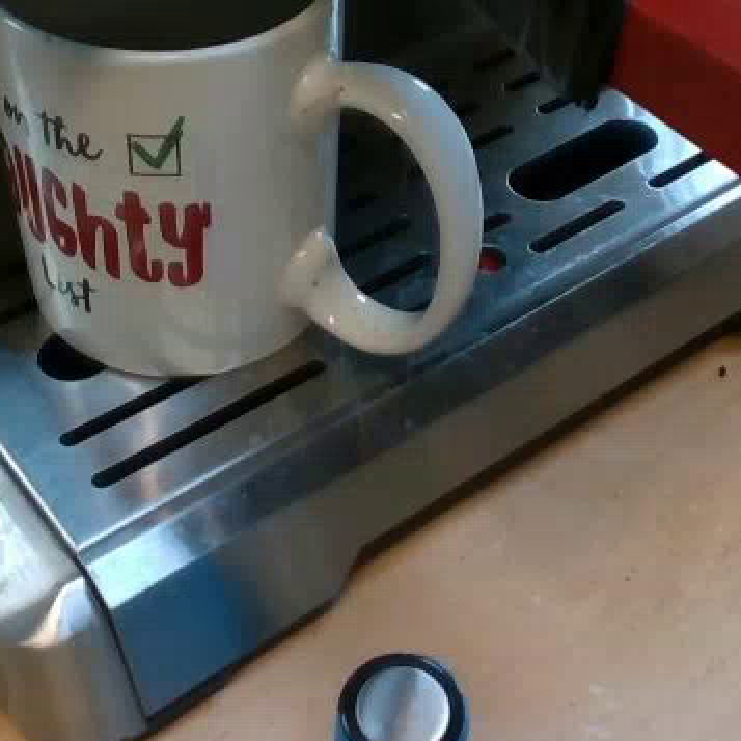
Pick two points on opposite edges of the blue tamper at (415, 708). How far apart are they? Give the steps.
True span ≈ 2.4 cm
Edge pixels: (337, 708), (463, 708)
Span in pixels = 463 − 337 = 126 px
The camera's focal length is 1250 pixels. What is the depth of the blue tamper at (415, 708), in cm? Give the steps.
Depth = focal length × true span / span in pixels = 1250 × 2.4 / 126 = 23.8 cm
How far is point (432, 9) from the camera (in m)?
0.420
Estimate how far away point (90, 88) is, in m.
0.257
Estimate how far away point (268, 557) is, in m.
0.295
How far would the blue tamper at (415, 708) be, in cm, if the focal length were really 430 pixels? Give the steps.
Depth = focal length × true span / span in pixels = 430 × 2.4 / 126 = 8.2 cm
